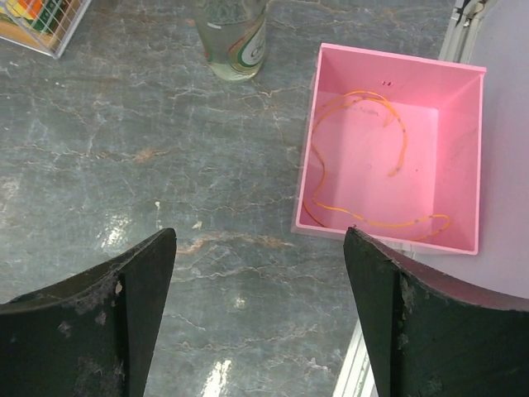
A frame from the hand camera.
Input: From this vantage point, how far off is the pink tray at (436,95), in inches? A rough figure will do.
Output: 13
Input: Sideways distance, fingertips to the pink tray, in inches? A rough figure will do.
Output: right 7
